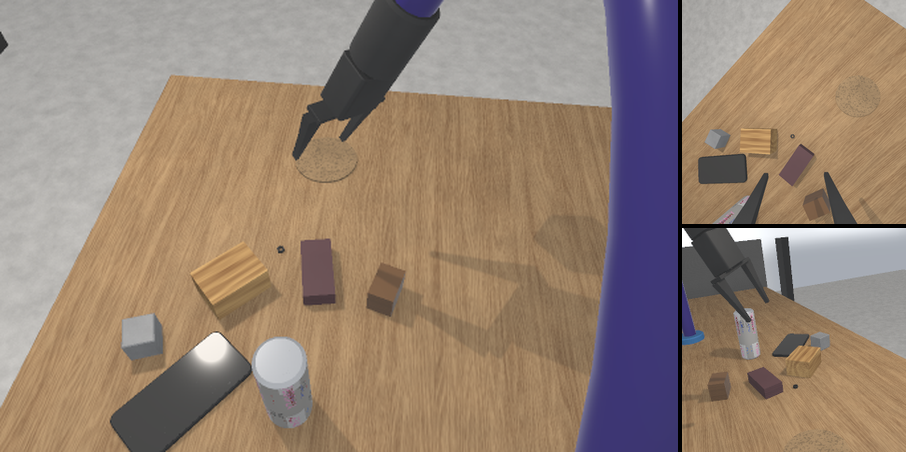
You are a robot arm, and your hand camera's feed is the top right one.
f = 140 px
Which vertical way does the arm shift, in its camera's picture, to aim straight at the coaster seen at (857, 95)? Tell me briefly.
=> Up.
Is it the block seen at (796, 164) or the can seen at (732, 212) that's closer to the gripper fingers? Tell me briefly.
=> The block.
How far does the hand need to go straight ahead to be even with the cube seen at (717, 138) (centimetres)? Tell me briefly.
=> 19.2 cm ahead.
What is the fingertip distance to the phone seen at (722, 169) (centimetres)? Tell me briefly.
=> 31.9 cm away.
